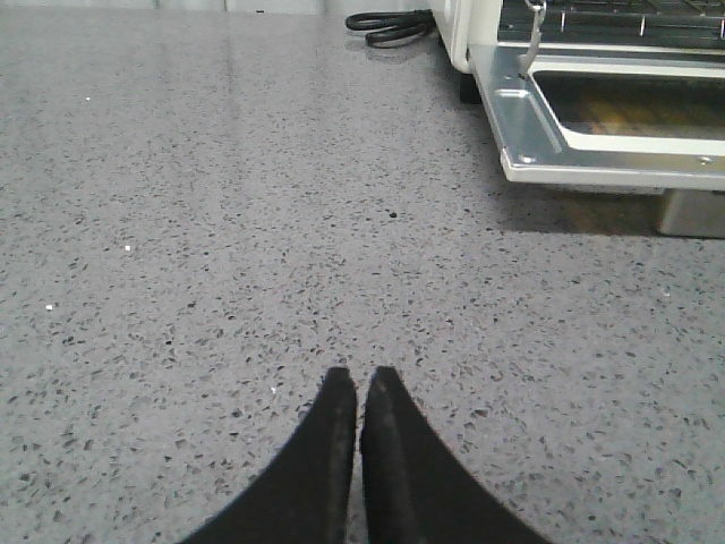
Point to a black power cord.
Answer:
(391, 26)

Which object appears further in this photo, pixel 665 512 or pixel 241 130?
pixel 241 130

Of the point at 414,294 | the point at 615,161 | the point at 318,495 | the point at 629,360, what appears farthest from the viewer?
the point at 615,161

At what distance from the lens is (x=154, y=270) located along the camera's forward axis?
229mm

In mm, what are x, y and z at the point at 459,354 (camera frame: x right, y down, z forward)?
(33, 36, 194)

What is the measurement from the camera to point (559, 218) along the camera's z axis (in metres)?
0.269

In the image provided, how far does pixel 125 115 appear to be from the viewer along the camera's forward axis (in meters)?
0.363

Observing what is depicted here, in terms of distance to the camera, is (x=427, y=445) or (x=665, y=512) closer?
(x=427, y=445)

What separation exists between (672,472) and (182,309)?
0.167m

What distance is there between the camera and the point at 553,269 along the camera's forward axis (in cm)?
23.5

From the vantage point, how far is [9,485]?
0.151 metres

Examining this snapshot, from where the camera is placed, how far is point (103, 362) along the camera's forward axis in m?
0.188

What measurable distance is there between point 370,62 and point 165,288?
0.316 meters

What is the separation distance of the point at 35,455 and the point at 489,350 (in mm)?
143

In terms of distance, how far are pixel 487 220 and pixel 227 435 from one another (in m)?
0.157

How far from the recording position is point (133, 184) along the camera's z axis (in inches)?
11.34

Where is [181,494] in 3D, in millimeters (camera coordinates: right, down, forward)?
(-48, 65, 150)

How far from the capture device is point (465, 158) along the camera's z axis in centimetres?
32.3
